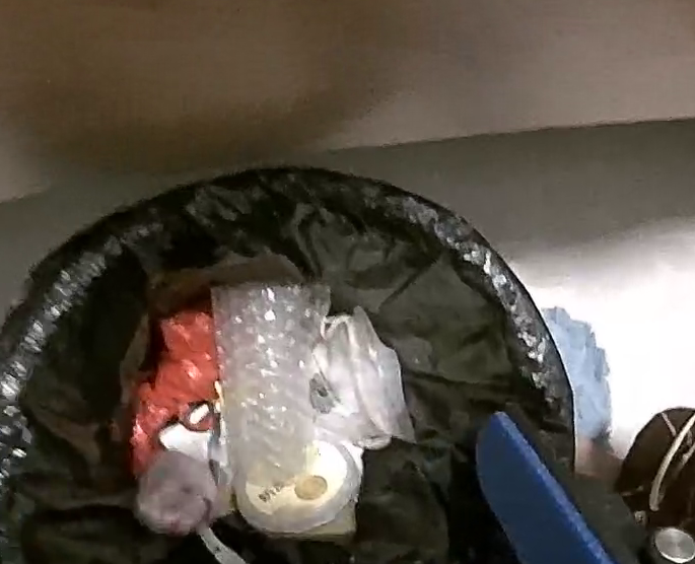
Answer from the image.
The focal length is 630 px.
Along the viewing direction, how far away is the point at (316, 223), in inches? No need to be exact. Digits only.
12
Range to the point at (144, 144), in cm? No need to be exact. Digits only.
22
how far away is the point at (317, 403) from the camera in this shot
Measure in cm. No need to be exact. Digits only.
45
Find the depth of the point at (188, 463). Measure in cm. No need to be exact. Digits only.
42
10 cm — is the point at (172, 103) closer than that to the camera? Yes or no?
No.
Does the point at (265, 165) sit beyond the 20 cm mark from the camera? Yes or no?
Yes.
